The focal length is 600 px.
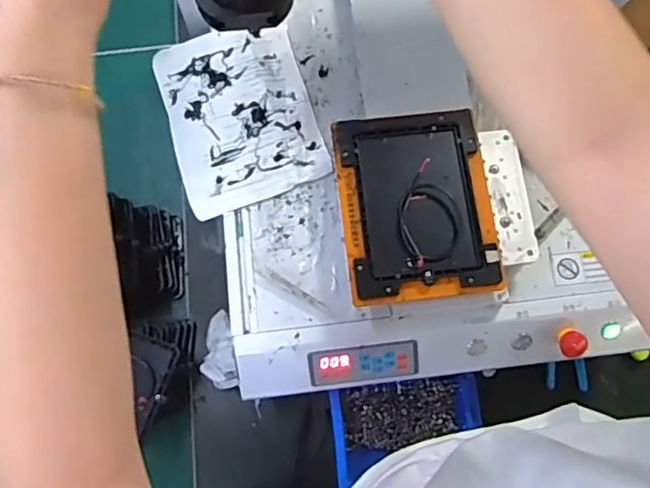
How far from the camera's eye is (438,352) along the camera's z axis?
0.642m

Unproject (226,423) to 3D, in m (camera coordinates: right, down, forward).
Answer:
(-0.125, 0.227, 0.761)

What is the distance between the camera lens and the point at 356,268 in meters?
0.588

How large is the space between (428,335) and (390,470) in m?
0.144

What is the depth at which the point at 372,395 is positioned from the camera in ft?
2.463

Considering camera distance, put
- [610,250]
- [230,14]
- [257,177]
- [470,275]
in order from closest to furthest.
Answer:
1. [610,250]
2. [230,14]
3. [470,275]
4. [257,177]

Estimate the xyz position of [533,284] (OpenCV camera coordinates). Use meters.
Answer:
(0.225, 0.044, 0.632)

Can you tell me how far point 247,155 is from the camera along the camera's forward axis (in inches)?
26.93

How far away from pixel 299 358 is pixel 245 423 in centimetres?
18.1

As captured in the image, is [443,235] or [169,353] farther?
[169,353]

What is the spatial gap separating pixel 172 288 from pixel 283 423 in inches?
9.21

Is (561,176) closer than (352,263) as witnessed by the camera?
Yes

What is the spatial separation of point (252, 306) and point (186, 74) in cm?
30.1

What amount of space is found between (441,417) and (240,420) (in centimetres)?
25.4

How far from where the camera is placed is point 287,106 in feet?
2.272

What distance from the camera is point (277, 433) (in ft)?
2.461

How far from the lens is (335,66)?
28.35 inches

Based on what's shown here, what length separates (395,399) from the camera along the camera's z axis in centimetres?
74.7

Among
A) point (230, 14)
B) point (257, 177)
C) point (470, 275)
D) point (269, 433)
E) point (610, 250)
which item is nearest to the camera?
point (610, 250)

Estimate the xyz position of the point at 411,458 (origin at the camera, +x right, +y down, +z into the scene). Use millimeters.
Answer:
(88, 217, 597)

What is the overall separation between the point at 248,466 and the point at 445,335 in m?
0.306

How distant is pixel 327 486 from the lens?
0.714 metres

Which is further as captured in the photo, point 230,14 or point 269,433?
point 269,433
